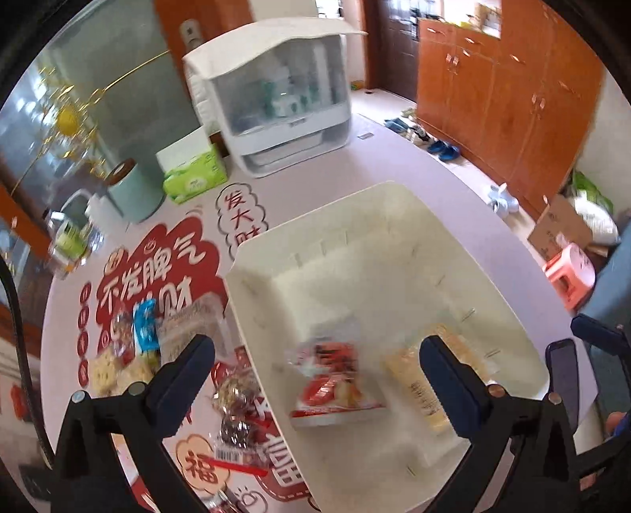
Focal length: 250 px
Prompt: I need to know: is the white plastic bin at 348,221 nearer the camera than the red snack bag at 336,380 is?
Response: No

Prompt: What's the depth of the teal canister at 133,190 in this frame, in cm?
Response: Approximately 41.0 centimeters

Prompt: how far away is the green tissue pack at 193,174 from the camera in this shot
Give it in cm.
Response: Approximately 43.8 centimeters

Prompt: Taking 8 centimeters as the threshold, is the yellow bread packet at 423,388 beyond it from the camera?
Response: Yes

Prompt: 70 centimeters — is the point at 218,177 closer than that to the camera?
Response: Yes

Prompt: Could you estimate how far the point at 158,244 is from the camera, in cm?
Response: Approximately 41.7 centimeters

